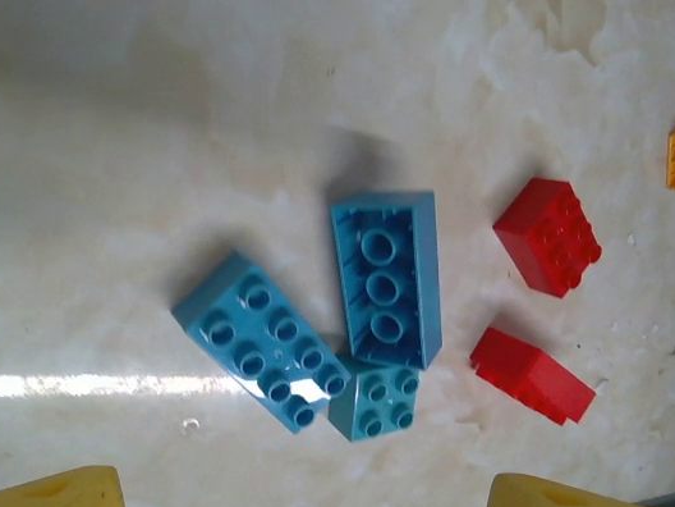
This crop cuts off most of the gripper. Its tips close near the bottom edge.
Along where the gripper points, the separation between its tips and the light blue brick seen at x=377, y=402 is 9 cm.
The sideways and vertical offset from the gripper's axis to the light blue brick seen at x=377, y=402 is 3 cm to the right and 5 cm down.
